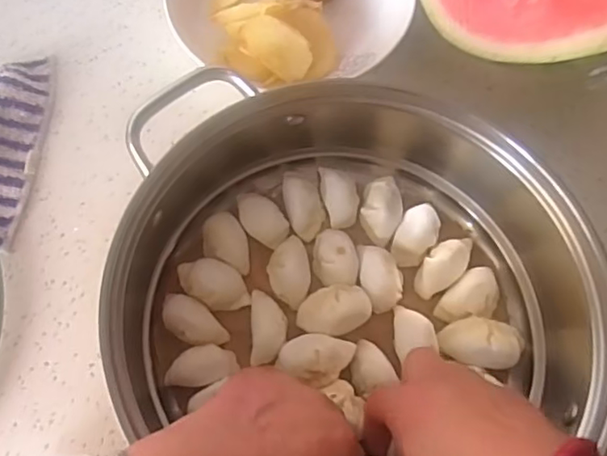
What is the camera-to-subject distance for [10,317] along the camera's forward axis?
385 millimetres

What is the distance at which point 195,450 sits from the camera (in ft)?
0.819

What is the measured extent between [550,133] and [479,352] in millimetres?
194

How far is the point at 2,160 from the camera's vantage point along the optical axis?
0.418 m

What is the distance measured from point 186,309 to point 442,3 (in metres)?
0.295

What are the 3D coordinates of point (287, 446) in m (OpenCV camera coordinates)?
(-0.008, 0.102, 0.271)

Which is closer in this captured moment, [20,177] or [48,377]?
[48,377]

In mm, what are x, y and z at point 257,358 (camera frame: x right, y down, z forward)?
(-30, 86, 378)

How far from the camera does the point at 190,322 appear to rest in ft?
1.215

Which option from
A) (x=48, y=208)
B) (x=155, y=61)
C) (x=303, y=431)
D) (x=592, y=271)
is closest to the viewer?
(x=303, y=431)

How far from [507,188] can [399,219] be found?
0.072m

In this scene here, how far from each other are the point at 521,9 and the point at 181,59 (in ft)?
0.837

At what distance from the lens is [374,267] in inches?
15.32

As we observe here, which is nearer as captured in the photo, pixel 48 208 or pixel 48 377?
pixel 48 377

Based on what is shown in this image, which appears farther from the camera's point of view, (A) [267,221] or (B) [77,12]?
(B) [77,12]

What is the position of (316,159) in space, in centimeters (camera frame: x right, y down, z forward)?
(0.9, -5.2, 44.2)

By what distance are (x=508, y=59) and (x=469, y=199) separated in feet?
0.322

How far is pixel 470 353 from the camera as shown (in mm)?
378

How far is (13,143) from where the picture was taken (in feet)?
1.396

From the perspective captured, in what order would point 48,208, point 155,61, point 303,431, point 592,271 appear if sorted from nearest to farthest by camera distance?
point 303,431 < point 592,271 < point 48,208 < point 155,61

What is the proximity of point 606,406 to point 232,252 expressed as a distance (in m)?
0.233

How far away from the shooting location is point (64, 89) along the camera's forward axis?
451mm

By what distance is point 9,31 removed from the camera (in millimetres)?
477
